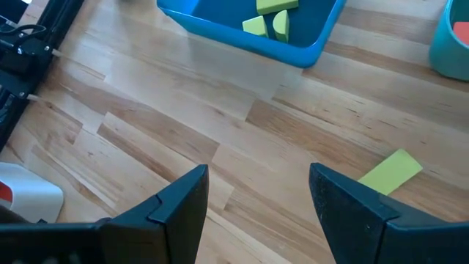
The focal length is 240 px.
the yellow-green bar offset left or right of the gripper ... right by 6.1 inches
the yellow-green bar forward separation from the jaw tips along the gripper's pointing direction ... 5.2 inches
